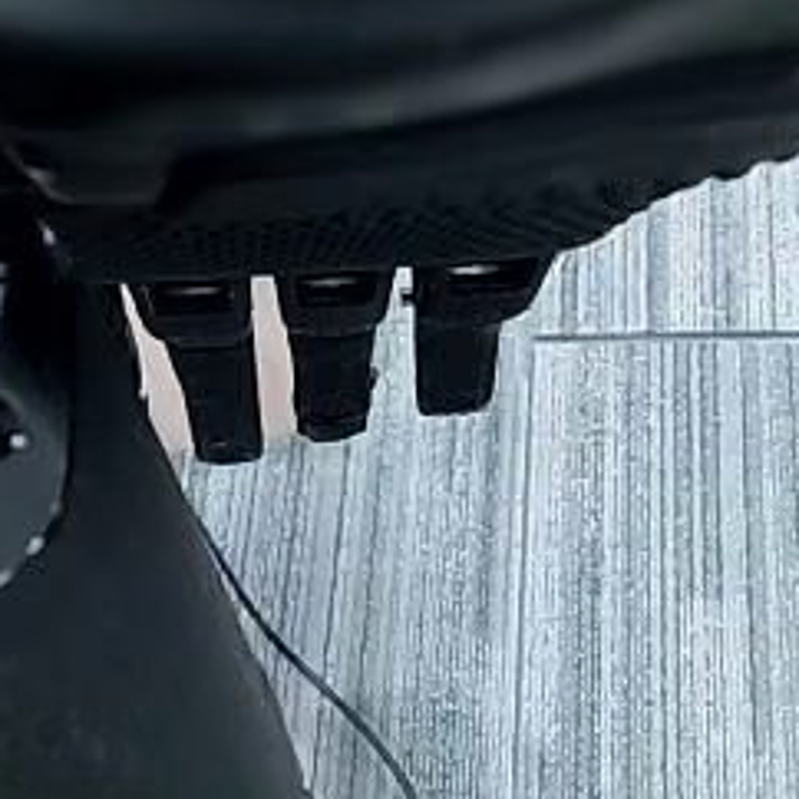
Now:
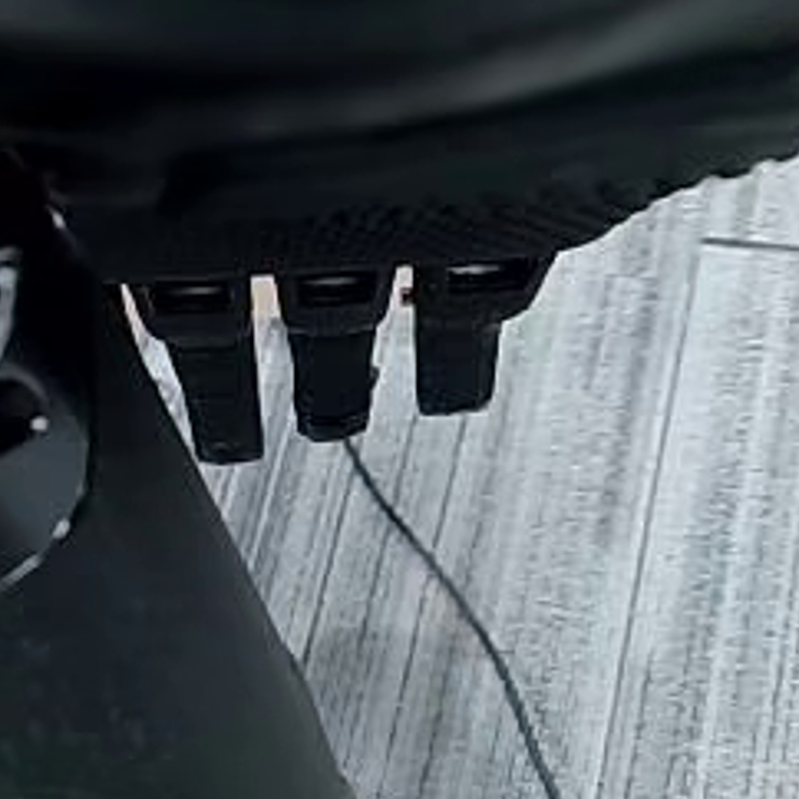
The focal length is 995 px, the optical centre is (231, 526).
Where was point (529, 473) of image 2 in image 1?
[405, 574]
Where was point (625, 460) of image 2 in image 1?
[493, 551]
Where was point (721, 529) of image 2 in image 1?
[590, 607]
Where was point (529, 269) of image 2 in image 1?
on the gripper
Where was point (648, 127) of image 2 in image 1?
on the gripper
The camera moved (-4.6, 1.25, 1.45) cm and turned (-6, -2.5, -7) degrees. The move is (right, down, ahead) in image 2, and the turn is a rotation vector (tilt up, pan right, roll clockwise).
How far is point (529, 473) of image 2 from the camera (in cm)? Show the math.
Same point in image 1: (405, 574)
Lens distortion: small
Corrected for the turn = (405, 574) rotated by (6, 2.5, 7) degrees = (449, 494)
Shift in x = 449 - 529 = -80 px
Pixels from centre = 449 - 231 = 218 px
Depth = (focal length · move right - pixels from centre · move ahead) / shift = (995 · (-4.6) - 218 · 1.45) / (-80) = (-4577 - 316.1) / (-80) = -4893.1 / (-80) = 61.2 cm
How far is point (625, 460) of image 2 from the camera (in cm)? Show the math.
Same point in image 1: (493, 551)
Lens distortion: small
Corrected for the turn = (493, 551) rotated by (6, 2.5, 7) degrees = (542, 481)
Shift in x = 542 - 625 = -83 px
Pixels from centre = 542 - 231 = 311 px
Depth = (focal length · move right - pixels from centre · move ahead) / shift = (995 · (-4.6) - 311 · 1.45) / (-83) = (-4577 - 450.95) / (-83) = -5027.95 / (-83) = 60.6 cm
